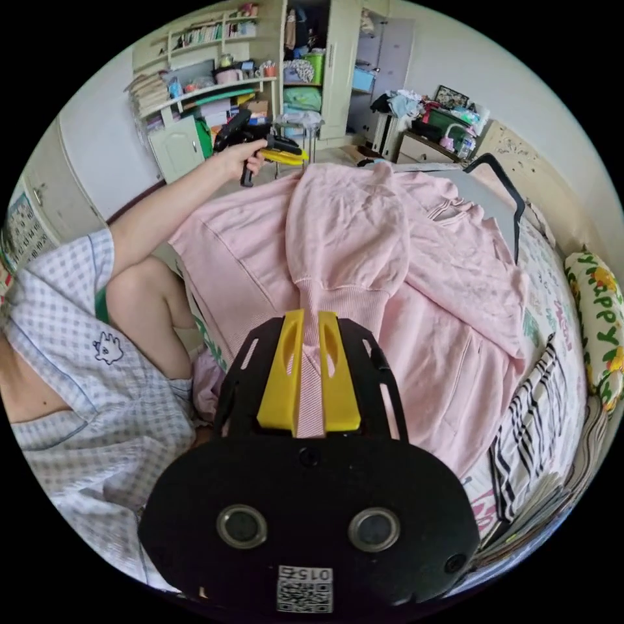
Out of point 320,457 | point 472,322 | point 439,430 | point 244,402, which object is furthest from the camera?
point 472,322

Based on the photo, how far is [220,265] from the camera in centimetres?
27.2

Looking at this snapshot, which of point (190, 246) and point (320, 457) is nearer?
point (320, 457)

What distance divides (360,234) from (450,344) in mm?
225

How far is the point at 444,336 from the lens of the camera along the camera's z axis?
23.3cm

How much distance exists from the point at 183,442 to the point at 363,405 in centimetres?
48.1

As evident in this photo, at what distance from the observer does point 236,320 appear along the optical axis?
23.9cm

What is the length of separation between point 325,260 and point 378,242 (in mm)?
95

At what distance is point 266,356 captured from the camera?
0.084m

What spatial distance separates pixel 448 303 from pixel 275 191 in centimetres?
41.2

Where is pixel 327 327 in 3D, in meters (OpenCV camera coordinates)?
(0.010, 0.008, 0.104)

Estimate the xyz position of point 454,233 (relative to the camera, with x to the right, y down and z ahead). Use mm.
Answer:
(359, -200, 345)

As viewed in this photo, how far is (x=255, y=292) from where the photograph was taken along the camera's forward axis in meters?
0.251

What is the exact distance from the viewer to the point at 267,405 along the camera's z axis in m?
0.063

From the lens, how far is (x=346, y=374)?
7.6 cm

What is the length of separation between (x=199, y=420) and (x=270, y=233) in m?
0.567

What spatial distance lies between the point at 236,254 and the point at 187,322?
0.355 meters

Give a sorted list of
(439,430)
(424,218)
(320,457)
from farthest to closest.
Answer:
(424,218)
(439,430)
(320,457)

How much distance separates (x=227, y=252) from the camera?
0.279m

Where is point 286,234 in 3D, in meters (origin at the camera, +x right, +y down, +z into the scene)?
(-0.039, -0.128, 0.278)

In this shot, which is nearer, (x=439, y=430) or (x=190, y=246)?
(x=439, y=430)

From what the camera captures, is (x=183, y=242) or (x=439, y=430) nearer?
(x=439, y=430)

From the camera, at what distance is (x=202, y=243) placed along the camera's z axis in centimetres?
29.3
